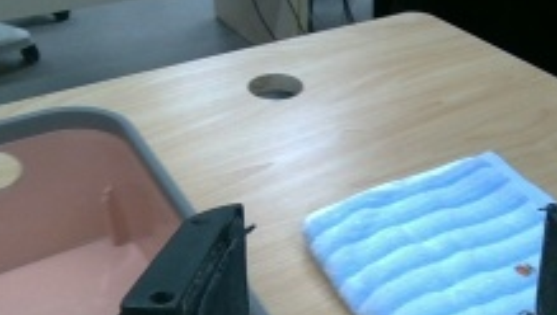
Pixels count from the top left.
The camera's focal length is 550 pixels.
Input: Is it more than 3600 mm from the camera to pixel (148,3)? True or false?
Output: False
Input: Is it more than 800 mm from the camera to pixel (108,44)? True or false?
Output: True
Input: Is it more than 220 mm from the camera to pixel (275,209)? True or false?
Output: True
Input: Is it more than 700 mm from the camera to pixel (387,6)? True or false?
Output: True
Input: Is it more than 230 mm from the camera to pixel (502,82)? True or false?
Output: True
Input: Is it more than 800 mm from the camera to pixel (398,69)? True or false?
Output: False
